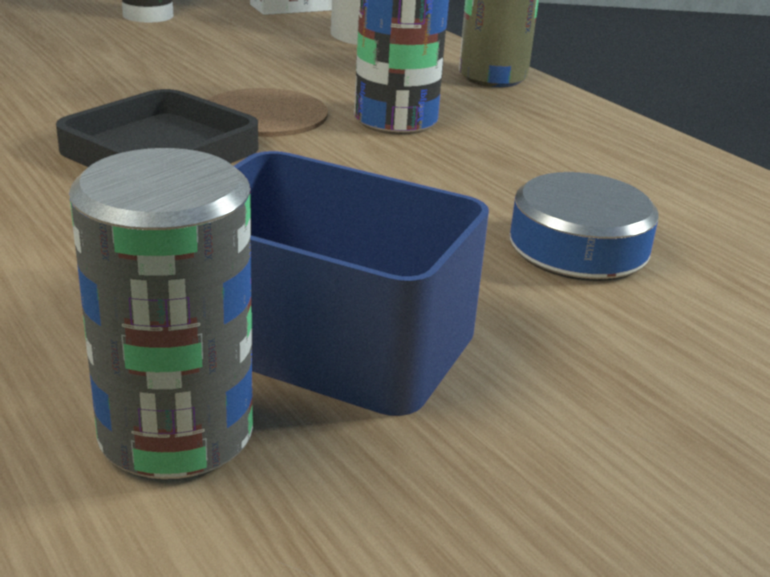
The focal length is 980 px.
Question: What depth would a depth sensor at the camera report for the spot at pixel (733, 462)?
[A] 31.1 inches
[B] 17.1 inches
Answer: [B] 17.1 inches

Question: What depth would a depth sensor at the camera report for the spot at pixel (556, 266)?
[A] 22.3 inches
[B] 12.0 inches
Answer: [A] 22.3 inches

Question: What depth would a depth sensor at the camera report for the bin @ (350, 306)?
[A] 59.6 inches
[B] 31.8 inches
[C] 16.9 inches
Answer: [C] 16.9 inches

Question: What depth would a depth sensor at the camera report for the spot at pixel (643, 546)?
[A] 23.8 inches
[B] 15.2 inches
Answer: [B] 15.2 inches

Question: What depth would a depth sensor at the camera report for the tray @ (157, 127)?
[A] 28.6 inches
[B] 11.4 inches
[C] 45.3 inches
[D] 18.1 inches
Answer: [A] 28.6 inches

